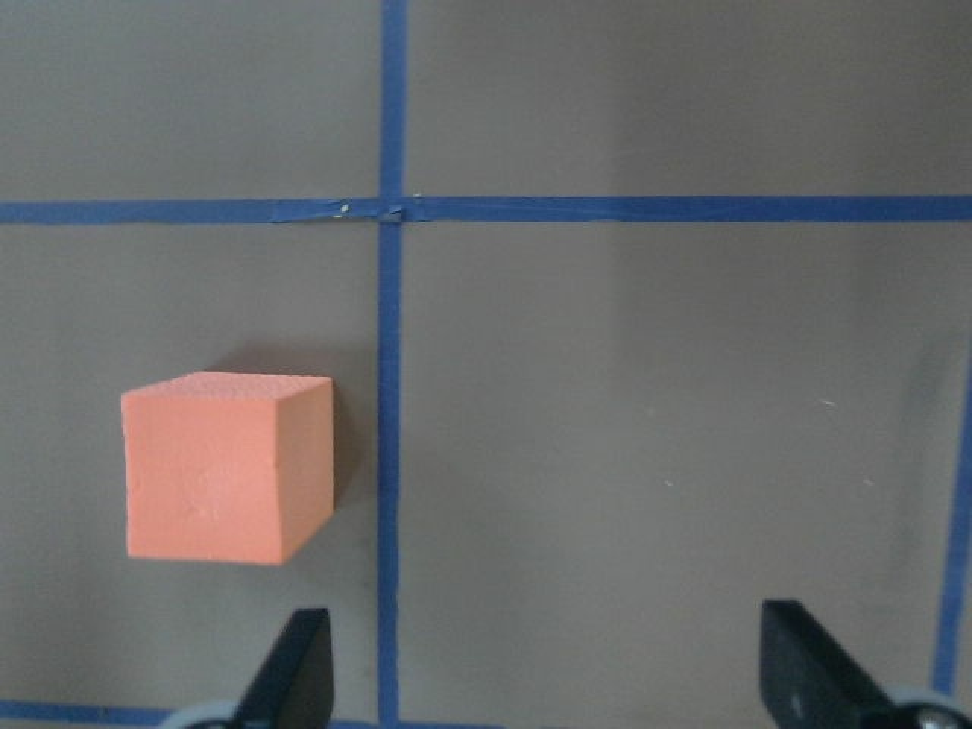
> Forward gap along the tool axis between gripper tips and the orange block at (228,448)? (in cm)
Something like 9.0 cm.
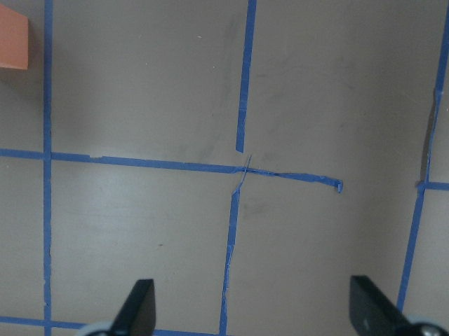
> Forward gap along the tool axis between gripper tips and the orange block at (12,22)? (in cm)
Something like 22.7 cm.
